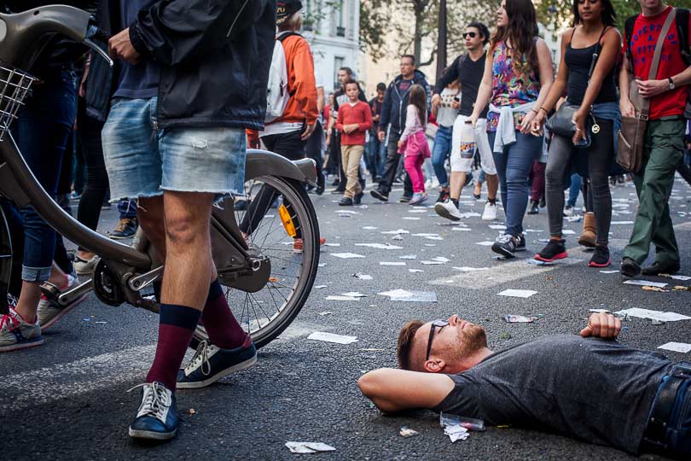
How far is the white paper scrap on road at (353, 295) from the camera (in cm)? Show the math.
Edges: (343, 292), (365, 296)
Real span ≈ 14.2 cm
Apparent span = √((365 − 343)² + (296 − 292)²) = 22 px
Focal length ≈ 840 px
Depth = focal length × real span ÷ apparent span = 840 × 14.2 ÷ 22 = 542.2 cm
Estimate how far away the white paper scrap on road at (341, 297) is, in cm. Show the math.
Edges: (325, 297), (360, 298)
Real span ≈ 20.9 cm
Apparent span = √((360 − 325)² + (298 − 297)²) = 35 px
Depth = focal length × real span ÷ apparent span = 840 × 20.9 ÷ 35 = 501.6 cm
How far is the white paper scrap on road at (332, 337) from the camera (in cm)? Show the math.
Edges: (309, 334), (357, 341)
Real span ≈ 23.7 cm
Apparent span = √((357 − 309)² + (341 − 334)²) = 49 px
Depth = focal length × real span ÷ apparent span = 840 × 23.7 ÷ 49 = 406.3 cm
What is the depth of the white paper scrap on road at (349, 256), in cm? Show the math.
Edges: (331, 255), (364, 255)
Real span ≈ 27.4 cm
Apparent span = 364 − 331 = 33 px
Depth = focal length × real span ÷ apparent span = 840 × 27.4 ÷ 33 = 697.5 cm
